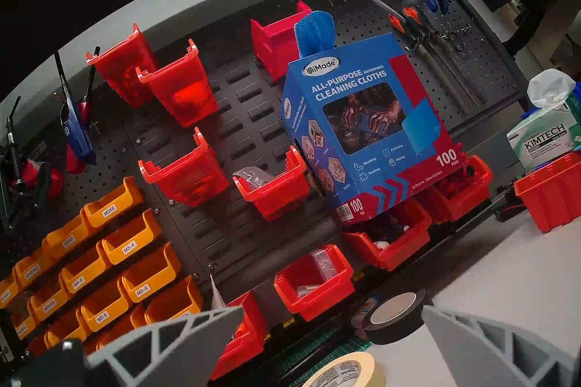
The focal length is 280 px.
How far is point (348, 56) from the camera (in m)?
0.375
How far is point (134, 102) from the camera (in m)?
0.498
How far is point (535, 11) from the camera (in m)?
0.524
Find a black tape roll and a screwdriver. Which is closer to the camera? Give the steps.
Black tape roll: pixel (394, 318), depth ≈ 38.4 cm
Screwdriver: pixel (415, 18), depth ≈ 61.5 cm
Compare the depths: 38.4 < 61.5
Closer: black tape roll
